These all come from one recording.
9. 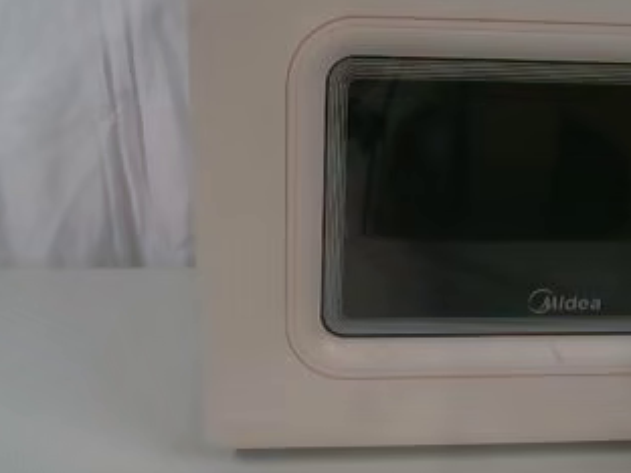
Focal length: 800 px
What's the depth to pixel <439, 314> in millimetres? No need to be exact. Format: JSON {"result_mm": 363}
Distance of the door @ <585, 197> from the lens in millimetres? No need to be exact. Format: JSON {"result_mm": 346}
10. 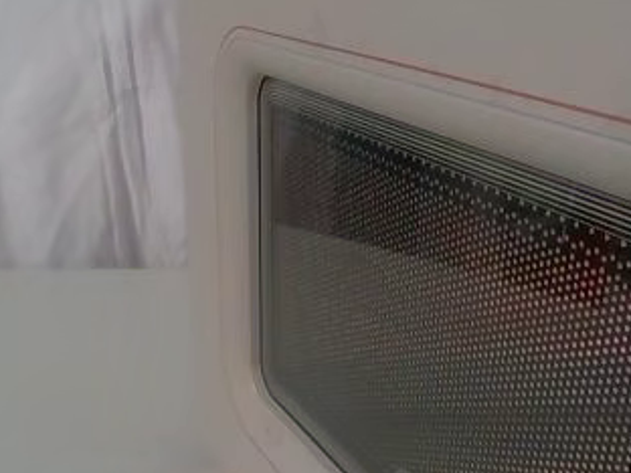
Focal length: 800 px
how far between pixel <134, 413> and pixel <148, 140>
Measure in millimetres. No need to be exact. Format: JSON {"result_mm": 290}
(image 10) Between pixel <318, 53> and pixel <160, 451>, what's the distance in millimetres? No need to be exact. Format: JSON {"result_mm": 254}
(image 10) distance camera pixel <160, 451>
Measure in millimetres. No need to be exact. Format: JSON {"result_mm": 413}
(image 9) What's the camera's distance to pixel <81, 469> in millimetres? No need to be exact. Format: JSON {"result_mm": 401}
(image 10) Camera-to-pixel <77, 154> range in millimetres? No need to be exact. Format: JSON {"result_mm": 674}
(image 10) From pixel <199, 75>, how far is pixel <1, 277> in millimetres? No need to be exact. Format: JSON {"result_mm": 375}
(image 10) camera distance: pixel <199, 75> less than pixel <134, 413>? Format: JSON {"result": true}
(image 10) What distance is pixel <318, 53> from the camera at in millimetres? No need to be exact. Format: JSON {"result_mm": 236}
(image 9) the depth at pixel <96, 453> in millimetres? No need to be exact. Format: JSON {"result_mm": 413}
